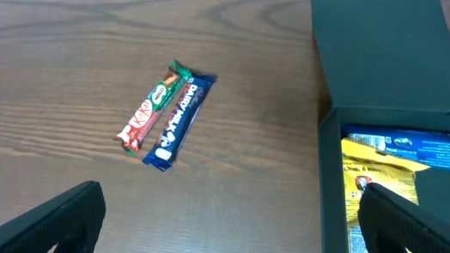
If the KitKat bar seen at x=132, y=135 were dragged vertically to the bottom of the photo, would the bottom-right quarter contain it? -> No.
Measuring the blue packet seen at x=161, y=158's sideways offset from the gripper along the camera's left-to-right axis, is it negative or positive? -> Negative.
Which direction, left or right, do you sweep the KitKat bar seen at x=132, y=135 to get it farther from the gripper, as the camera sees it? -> Left.
